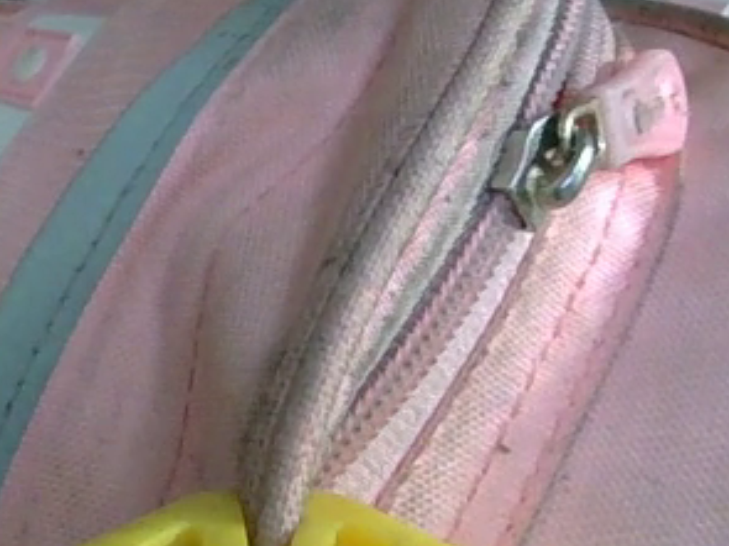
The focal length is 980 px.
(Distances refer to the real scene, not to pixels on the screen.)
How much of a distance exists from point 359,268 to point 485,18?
3.8 cm

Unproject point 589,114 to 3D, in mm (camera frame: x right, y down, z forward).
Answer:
(28, -20, 125)

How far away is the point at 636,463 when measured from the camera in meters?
0.118

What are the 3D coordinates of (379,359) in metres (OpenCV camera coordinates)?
(0.001, 0.009, 0.104)

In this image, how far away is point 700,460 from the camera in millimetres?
119

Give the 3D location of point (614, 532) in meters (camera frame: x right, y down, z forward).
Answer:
(0.027, 0.028, 0.114)

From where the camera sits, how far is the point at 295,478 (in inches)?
3.60

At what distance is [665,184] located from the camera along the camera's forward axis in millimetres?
141

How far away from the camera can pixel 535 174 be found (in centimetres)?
12.0

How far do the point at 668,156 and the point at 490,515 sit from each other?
0.198 ft

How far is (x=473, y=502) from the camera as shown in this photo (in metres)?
0.110

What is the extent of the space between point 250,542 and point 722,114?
10.5 centimetres

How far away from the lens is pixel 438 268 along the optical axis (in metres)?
0.111

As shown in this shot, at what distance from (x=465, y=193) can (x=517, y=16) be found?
0.024m

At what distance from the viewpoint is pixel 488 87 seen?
11.7 centimetres

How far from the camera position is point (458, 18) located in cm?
12.6

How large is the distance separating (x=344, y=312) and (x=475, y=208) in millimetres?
23

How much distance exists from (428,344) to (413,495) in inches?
0.62
